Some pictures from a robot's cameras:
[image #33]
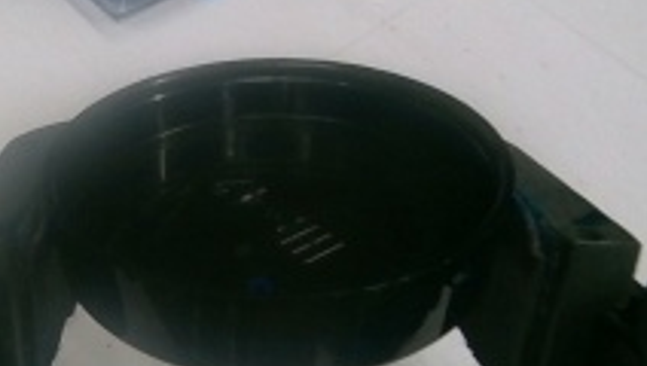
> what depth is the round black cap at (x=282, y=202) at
11.2 cm
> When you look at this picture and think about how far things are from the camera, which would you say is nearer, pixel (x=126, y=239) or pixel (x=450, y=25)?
Pixel (x=126, y=239)
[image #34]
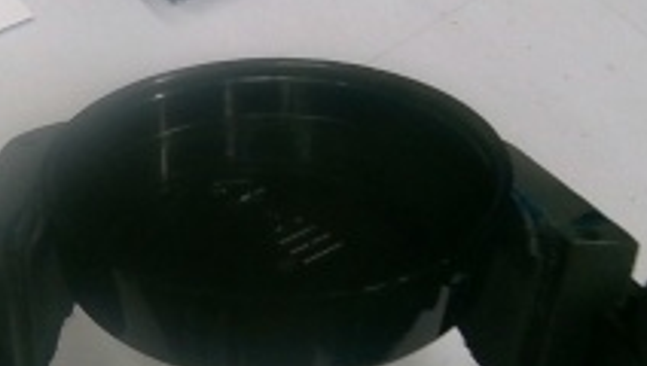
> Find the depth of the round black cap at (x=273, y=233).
10.5 cm
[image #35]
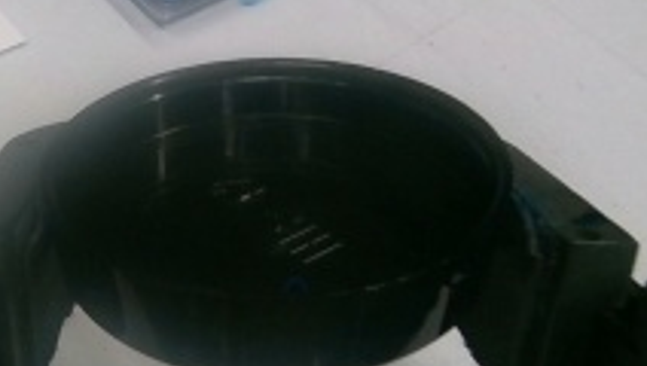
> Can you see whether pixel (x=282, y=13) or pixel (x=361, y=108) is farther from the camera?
Pixel (x=282, y=13)
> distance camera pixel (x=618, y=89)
27.3 cm
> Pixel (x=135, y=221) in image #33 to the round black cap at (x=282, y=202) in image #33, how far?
2.5 cm
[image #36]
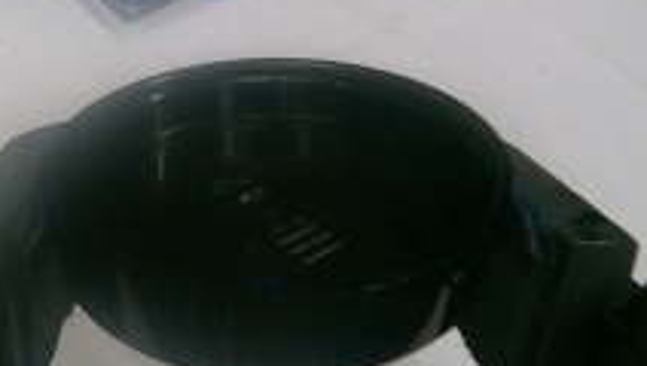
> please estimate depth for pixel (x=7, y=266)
6.9 cm
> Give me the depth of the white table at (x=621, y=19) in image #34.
27.7 cm
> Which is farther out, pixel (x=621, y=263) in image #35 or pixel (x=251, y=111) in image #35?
Pixel (x=251, y=111) in image #35
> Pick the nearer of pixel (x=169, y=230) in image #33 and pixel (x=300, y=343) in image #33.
Pixel (x=300, y=343) in image #33
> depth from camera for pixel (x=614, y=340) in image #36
8.1 cm
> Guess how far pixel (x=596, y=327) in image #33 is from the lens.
8.1 cm
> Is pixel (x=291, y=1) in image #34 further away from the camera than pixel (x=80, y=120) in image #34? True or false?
True
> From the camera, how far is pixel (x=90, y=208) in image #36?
10.2 cm
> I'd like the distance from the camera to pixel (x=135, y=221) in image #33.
10.5 cm
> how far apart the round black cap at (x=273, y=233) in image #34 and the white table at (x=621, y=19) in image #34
22.1 cm
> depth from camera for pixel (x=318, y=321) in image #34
7.9 cm
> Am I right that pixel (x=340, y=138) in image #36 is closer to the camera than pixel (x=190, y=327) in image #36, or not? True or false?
False
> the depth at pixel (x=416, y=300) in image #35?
8.5 cm
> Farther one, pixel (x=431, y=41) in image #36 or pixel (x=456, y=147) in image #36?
Pixel (x=431, y=41) in image #36
